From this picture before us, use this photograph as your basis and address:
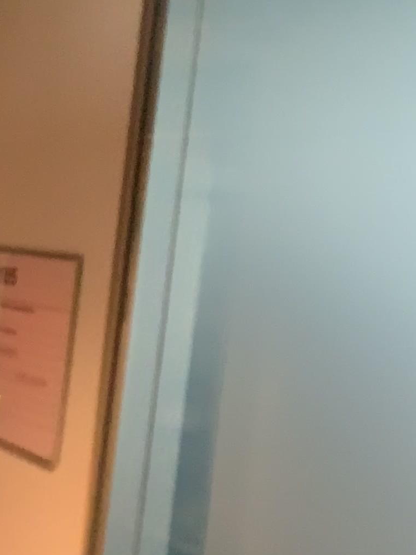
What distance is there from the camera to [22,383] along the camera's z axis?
3.01 ft

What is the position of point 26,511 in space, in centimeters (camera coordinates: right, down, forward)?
(-19, 24, 90)

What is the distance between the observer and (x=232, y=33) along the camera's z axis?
87cm

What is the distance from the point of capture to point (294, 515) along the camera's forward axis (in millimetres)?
781

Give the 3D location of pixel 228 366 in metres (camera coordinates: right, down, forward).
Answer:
(0.02, 0.09, 0.86)

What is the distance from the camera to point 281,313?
2.65 ft

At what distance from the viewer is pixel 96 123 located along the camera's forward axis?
2.82 ft

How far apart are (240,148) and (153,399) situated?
0.26m

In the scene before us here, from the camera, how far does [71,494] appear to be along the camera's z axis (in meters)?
0.85

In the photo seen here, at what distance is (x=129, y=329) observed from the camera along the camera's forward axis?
2.69 ft

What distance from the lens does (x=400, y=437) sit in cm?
71

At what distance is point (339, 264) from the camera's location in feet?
2.51

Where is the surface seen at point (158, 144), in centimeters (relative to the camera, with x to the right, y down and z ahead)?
(-5, -12, 82)
